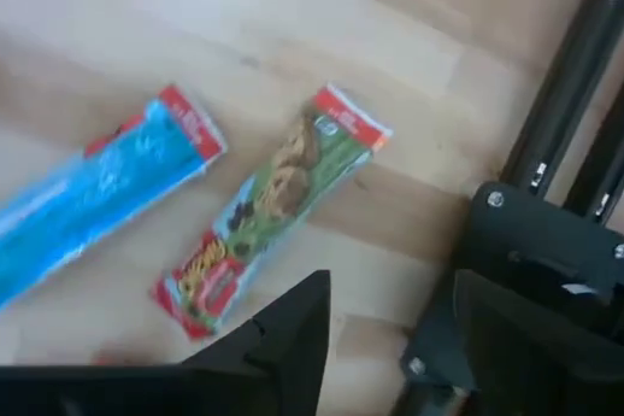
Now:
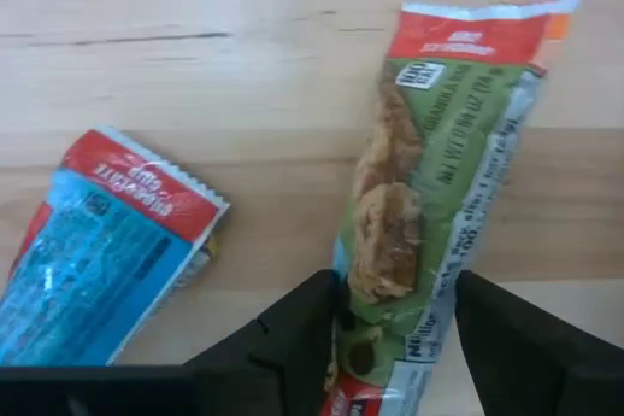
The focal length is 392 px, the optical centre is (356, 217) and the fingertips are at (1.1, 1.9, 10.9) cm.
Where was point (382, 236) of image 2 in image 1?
[284, 190]
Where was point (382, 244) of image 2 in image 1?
[283, 193]
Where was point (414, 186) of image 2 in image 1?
[310, 174]
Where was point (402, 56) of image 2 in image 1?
[319, 110]
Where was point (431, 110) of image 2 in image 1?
[328, 146]
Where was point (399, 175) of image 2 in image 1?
[304, 166]
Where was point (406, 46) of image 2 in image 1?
[322, 106]
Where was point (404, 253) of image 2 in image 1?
[291, 201]
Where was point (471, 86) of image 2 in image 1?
[347, 145]
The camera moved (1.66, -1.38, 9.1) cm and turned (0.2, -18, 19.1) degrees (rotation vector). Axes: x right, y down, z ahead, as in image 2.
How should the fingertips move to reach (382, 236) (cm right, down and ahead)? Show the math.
Same point in image 1: (284, 190)
Lens distortion: small
With the camera's turn undone = (284, 190) rotated by (-0.2, 18, -19.1) degrees = (401, 196)
Disparity in y = 196 - 236 = -40 px
Pixels from centre = 196 - 217 = -21 px
Depth = (focal length * move down - pixels from centre * move ahead) / disparity = (392 * (-1.38) - (-21) * 9.1) / (-40) = (-540.96 - (-191.1)) / (-40) = -349.86 / (-40) = 8.7 cm
Right of the camera = (x - centre x) * depth / focal length = (382 - 356) * 8.7 / 392 = 0.6 cm
Down from the camera = (y - centre y) * depth / focal length = (236 - 217) * 8.7 / 392 = 0.4 cm
Offset = (right, down, depth) - fingertips = (0.6, 0.4, 8.7) - (1.1, 1.9, 10.9) = (-0.5, -1.5, -2.2) cm
Between the fingers? no
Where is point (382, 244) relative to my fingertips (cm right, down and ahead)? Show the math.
Same point in image 1: (283, 193)
Lens distortion: small
With the camera's turn undone = (283, 193) rotated by (-0.2, 18, -19.1) degrees = (401, 199)
Disparity in y = 199 - 244 = -45 px
Pixels from centre = 199 - 217 = -18 px
Depth = (focal length * move down - pixels from centre * move ahead) / disparity = (392 * (-1.38) - (-18) * 9.1) / (-45) = (-540.96 - (-163.8)) / (-45) = -377.16 / (-45) = 8.4 cm
Right of the camera = (x - centre x) * depth / focal length = (382 - 356) * 8.4 / 392 = 0.6 cm
Down from the camera = (y - centre y) * depth / focal length = (244 - 217) * 8.4 / 392 = 0.6 cm
Offset = (right, down, depth) - fingertips = (0.6, 0.6, 8.4) - (1.1, 1.9, 10.9) = (-0.5, -1.3, -2.5) cm
Between the fingers? no
